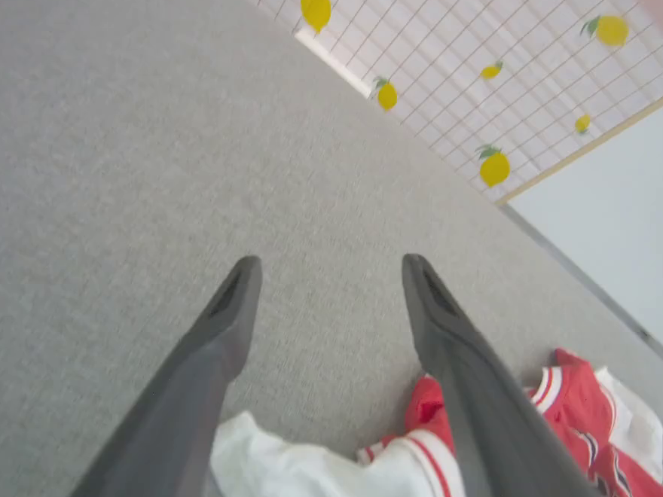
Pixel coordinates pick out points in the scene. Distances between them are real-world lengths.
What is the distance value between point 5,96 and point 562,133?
38.88 inches

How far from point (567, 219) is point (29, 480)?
4.618 ft

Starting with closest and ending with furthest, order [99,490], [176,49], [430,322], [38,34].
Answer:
[99,490] → [430,322] → [38,34] → [176,49]

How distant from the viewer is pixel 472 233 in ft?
1.292

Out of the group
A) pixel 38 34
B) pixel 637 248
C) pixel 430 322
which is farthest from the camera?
pixel 637 248

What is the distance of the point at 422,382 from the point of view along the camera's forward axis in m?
0.239

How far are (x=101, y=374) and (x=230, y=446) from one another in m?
0.070

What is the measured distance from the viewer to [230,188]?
24.0cm

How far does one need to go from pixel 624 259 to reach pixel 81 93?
1565 millimetres

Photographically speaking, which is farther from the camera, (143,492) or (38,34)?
(38,34)

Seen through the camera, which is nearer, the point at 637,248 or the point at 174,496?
the point at 174,496

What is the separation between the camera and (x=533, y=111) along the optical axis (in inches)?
32.67

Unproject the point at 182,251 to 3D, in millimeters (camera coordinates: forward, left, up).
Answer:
(204, 84, -1)

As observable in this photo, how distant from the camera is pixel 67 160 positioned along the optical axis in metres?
0.191

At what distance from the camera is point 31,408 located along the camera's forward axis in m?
0.144

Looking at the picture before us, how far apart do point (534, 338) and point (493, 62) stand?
2.169 feet

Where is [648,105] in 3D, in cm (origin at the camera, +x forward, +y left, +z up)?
(75.8, -66.5, 30.1)

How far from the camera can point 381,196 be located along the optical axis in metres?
0.327

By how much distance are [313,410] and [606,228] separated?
4.411ft

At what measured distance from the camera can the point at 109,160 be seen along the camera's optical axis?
0.669ft

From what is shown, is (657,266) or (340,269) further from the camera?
(657,266)

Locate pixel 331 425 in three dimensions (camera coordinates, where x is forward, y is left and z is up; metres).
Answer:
(0.210, 0.000, -0.100)

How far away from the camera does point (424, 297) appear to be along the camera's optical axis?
0.090 m
